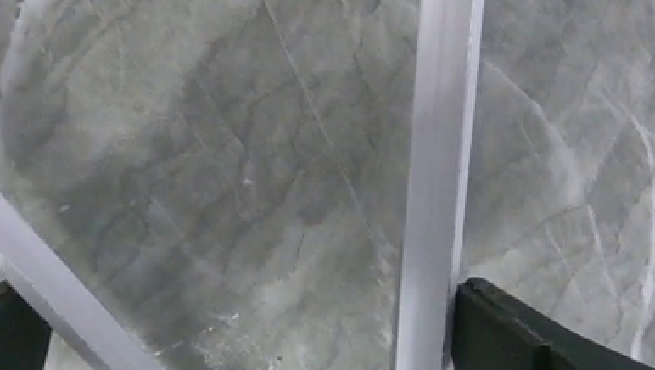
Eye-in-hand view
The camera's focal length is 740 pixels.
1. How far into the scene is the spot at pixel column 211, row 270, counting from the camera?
~15.6cm
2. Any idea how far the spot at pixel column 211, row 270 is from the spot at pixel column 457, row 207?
~5.4cm
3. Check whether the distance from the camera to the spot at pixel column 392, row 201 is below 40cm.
Yep
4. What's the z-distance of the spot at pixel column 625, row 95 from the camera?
~16.7cm
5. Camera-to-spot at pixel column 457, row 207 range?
~16.0cm
